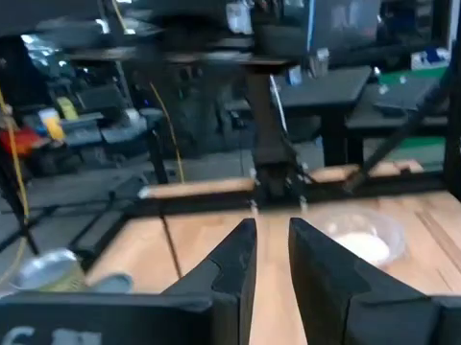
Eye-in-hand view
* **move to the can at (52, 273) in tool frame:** left by 23 centimeters, down by 17 centimeters and forward by 20 centimeters
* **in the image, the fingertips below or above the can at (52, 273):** above
